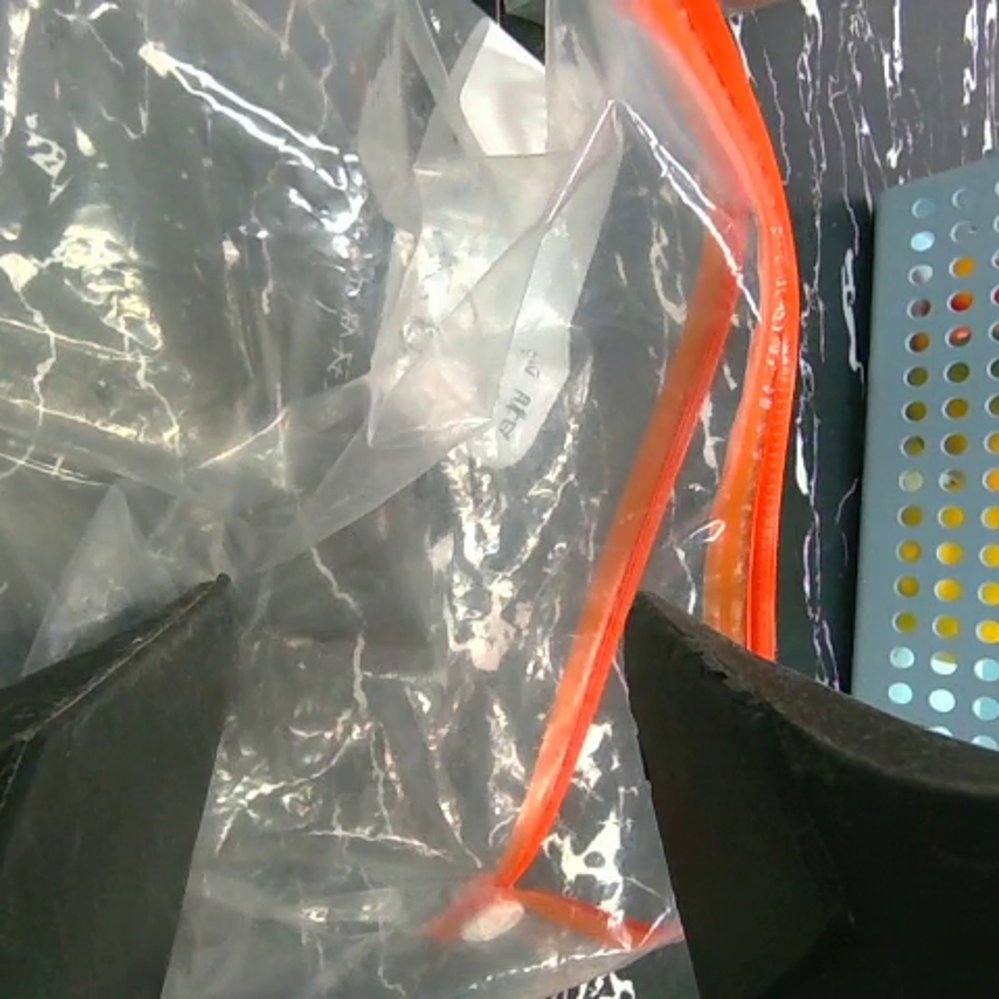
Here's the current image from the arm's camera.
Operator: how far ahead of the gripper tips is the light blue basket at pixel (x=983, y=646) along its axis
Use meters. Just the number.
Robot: 0.080
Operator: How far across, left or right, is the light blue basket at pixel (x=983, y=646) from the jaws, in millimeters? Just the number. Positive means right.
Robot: +214
